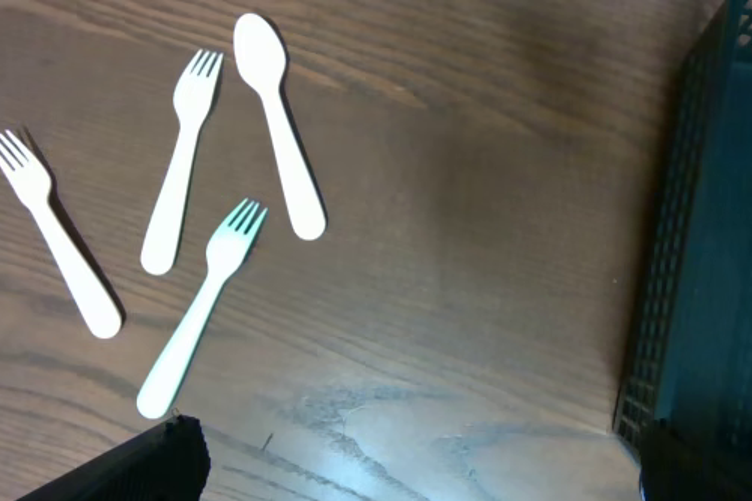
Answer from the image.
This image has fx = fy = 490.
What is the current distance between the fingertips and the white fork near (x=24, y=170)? 38.1 centimeters
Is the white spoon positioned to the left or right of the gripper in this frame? Left
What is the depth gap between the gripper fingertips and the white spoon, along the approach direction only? 29.8 centimeters
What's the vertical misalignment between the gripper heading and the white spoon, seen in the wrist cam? Up 6.2 centimeters
